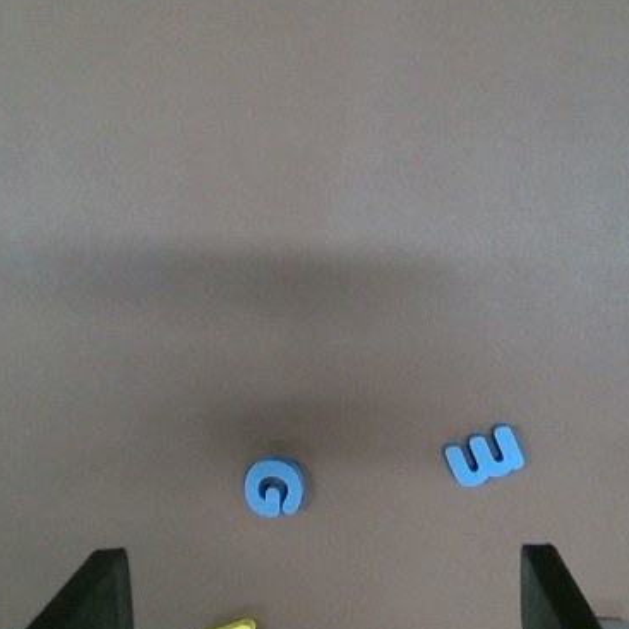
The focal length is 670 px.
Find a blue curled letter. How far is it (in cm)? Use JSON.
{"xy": [273, 482], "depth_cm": 36.2}
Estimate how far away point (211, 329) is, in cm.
36.1
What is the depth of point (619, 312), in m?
0.338
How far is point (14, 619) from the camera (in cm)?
38.8
